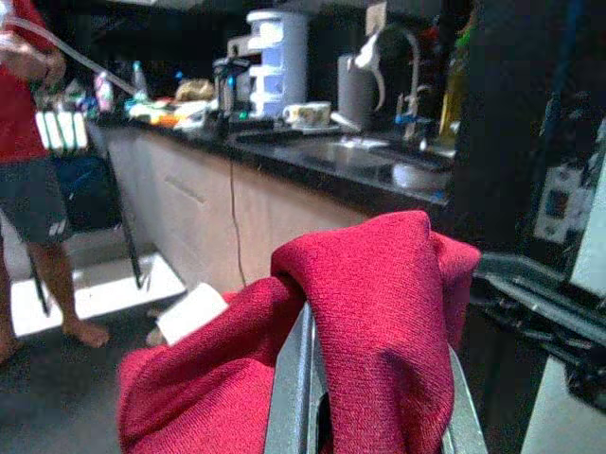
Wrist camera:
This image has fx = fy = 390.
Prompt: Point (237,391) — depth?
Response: about 9.9 centimetres

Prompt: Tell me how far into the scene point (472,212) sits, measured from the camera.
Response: about 45.0 centimetres

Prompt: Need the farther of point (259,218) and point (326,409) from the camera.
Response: point (259,218)

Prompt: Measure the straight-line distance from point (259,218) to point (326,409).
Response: about 92.2 centimetres

